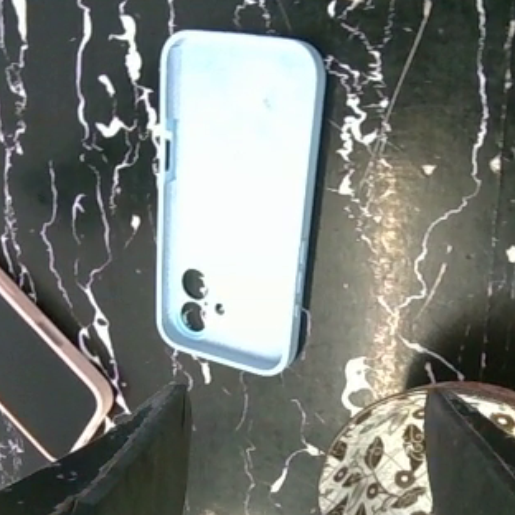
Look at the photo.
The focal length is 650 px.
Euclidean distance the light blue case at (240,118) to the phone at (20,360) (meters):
0.206
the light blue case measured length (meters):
0.153
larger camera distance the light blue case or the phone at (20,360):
phone
